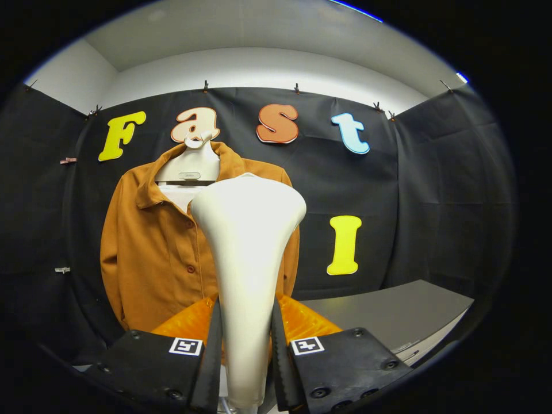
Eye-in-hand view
depth from camera for the brown button-up shirt @ x=152, y=253

0.281 meters.

The white garment steamer @ x=246, y=241 further away than point x=321, y=248?

No.

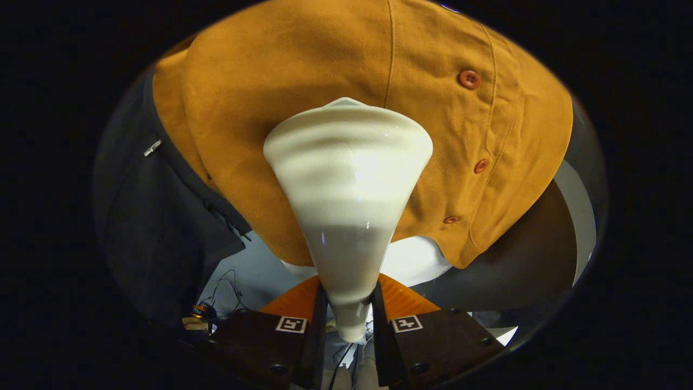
depth from camera for point x=319, y=323

0.070 meters.

Point x=389, y=287 further away than point x=288, y=319?

Yes.

